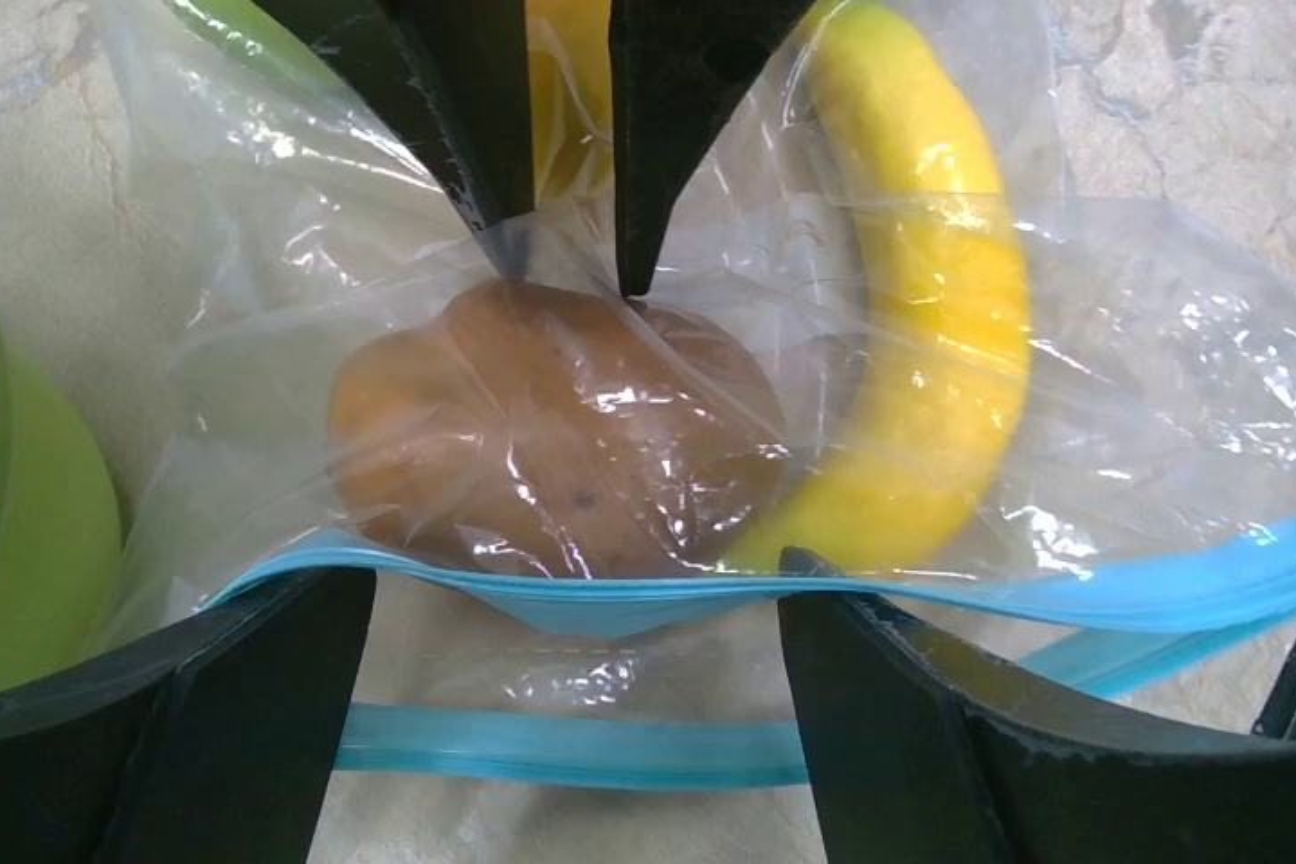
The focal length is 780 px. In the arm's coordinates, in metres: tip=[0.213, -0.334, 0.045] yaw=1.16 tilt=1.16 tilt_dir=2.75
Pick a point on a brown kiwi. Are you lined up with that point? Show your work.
Brown kiwi: at (560, 432)
Where the gripper would land if it went straight down: (573, 563)
Offset right in the picture ≈ -0.001 m
Offset up in the picture ≈ 0.022 m
Picture right, in the arm's axes = (cos(yaw), sin(yaw)) = (cos(1.16), sin(1.16)) = (0.399, 0.917)
Picture up, in the arm's axes = (-sin(yaw), cos(yaw)) = (-0.917, 0.399)
Move = offset right * picture right + offset up * picture up = -0.001 * (0.399, 0.917) + 0.022 * (-0.917, 0.399) = (-0.021, 0.008) m
New position = tip + move = (0.213, -0.334) + (-0.021, 0.008) = (0.192, -0.326) m
Distance to move = sqrt((-0.021)^2 + 0.008^2) = 0.022 m
Lined up (within 0.02 m)? 0.022 >= 0.02, so no
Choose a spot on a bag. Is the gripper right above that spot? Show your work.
Bag: at (252, 396)
Where the gripper would land if it went straight down: (573, 563)
Offset right in the picture ≈ -0.083 m
Offset up in the picture ≈ 0.046 m
Picture right, in the arm's axes = (cos(yaw), sin(yaw)) = (cos(1.16), sin(1.16)) = (0.399, 0.917)
Picture up, in the arm's axes = (-sin(yaw), cos(yaw)) = (-0.917, 0.399)
Move = offset right * picture right + offset up * picture up = -0.083 * (0.399, 0.917) + 0.046 * (-0.917, 0.399) = (-0.075, -0.058) m
New position = tip + move = (0.213, -0.334) + (-0.075, -0.058) = (0.138, -0.392) m
Distance to move = sqrt((-0.075)^2 + (-0.058)^2) = 0.095 m
Lined up (within 0.02 m)? 0.095 >= 0.02, so no
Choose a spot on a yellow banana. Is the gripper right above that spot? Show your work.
Yellow banana: at (926, 306)
Where the gripper would land if it went straight down: (573, 563)
Offset right in the picture ≈ 0.078 m
Offset up in the picture ≈ 0.060 m
Picture right, in the arm's axes = (cos(yaw), sin(yaw)) = (cos(1.16), sin(1.16)) = (0.399, 0.917)
Picture up, in the arm's axes = (-sin(yaw), cos(yaw)) = (-0.917, 0.399)
Move = offset right * picture right + offset up * picture up = 0.078 * (0.399, 0.917) + 0.060 * (-0.917, 0.399) = (-0.024, 0.095) m
New position = tip + move = (0.213, -0.334) + (-0.024, 0.095) = (0.189, -0.239) m
Distance to move = sqrt((-0.024)^2 + 0.095^2) = 0.098 m
Lined up (within 0.02 m)? 0.098 >= 0.02, so no
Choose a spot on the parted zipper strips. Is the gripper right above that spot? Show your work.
Parted zipper strips: at (630, 747)
Where the gripper would land if it went straight down: (573, 563)
Offset right in the picture ≈ 0.012 m
Offset up in the picture ≈ -0.034 m
Picture right, in the arm's axes = (cos(yaw), sin(yaw)) = (cos(1.16), sin(1.16)) = (0.399, 0.917)
Picture up, in the arm's axes = (-sin(yaw), cos(yaw)) = (-0.917, 0.399)
Move = offset right * picture right + offset up * picture up = 0.012 * (0.399, 0.917) + (-0.034) * (-0.917, 0.399) = (0.036, -0.003) m
New position = tip + move = (0.213, -0.334) + (0.036, -0.003) = (0.249, -0.337) m
Distance to move = sqrt(0.036^2 + (-0.003)^2) = 0.036 m
Lined up (within 0.02 m)? 0.036 >= 0.02, so no
